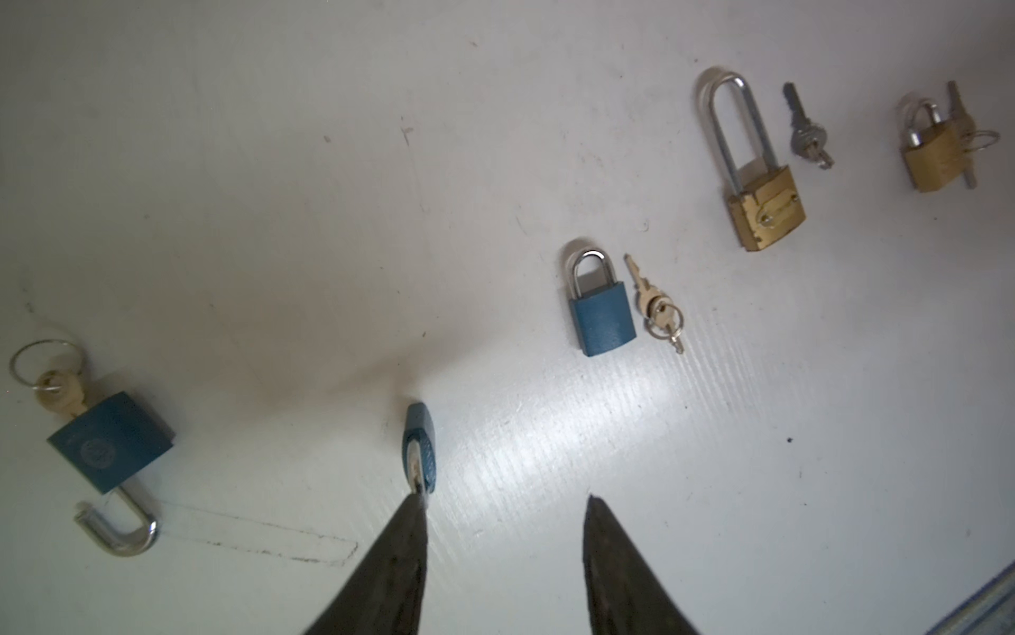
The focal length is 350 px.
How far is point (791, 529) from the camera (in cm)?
20.1
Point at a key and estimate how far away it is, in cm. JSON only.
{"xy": [809, 139], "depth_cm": 16.9}
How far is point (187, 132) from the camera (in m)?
0.12
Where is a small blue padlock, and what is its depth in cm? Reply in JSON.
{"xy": [600, 309], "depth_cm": 14.9}
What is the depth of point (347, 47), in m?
0.13
